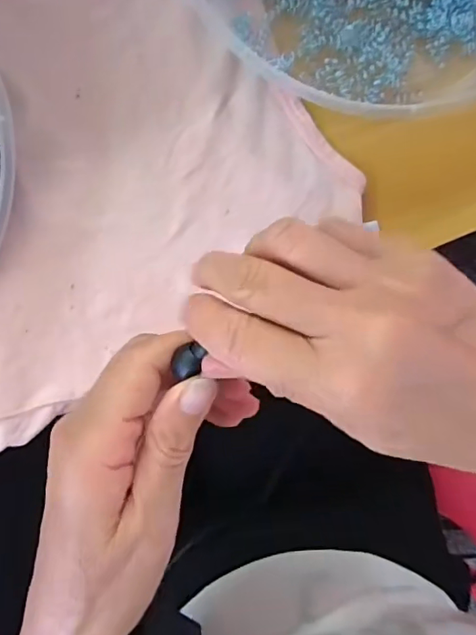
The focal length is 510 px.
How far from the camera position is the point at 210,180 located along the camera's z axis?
27.5cm

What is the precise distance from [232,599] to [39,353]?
0.640 feet

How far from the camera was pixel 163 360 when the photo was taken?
0.660 feet

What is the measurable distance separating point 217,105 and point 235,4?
0.057 m

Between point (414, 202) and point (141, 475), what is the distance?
0.209m

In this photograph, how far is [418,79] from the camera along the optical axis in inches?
11.10

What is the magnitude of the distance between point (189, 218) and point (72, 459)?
0.461 feet

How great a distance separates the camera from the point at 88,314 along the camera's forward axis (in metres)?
0.270

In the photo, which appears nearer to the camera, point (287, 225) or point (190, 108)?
point (287, 225)

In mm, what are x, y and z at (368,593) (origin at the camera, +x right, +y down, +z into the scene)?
(73, 160, 333)

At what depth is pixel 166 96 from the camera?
26.9 cm

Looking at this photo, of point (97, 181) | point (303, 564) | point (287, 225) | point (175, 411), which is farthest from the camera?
point (303, 564)

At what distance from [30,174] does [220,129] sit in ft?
0.350

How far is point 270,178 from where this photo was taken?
28.1 cm

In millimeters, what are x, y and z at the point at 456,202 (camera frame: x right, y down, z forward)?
(122, -67, 299)

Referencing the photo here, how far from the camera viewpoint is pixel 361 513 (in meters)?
0.421

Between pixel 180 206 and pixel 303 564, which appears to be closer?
pixel 180 206

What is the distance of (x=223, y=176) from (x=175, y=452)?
0.497 ft

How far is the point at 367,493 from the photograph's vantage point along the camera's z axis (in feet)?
1.378

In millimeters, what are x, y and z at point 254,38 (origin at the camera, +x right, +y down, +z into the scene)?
(8, -155, 267)

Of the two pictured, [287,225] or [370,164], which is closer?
[287,225]

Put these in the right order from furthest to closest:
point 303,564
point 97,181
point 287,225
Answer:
1. point 303,564
2. point 97,181
3. point 287,225

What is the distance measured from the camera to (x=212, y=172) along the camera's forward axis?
27.4 cm
